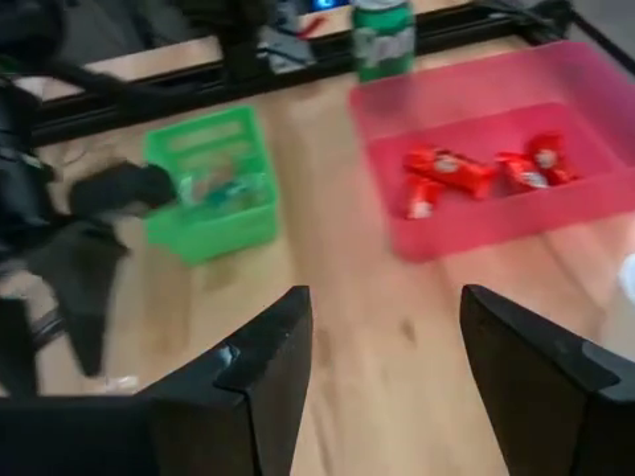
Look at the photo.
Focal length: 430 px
Prompt: Should the camera pan left to bring the small candy at (443,165) to the centre of the shot?
Response: no

Prompt: If every pixel's x is replaced by image width minus x, does the red-wrapped candy bar at (523,173) then sit to the right or left of the green soda can at (376,32)?
Response: left

Prompt: Sliding the small candy at (443,165) straight sideways out of the frame, which way is the longer trip, right or left?
Response: left

Prompt: Going to the red-wrapped candy bar at (523,173) after the green soda can at (376,32), would the gripper head left or right?
Response: right

Prompt: If the robot turns its camera a little to the left, does the red basket at (470,107) move toward the middle of the view?
Response: no

Prompt: If you scatter-plot the objects' pixel coordinates on matplotlib's default y-up axes without inverting them, which of the small candy at (443,165) or the green soda can at (376,32) is plotted lower?
Response: the green soda can

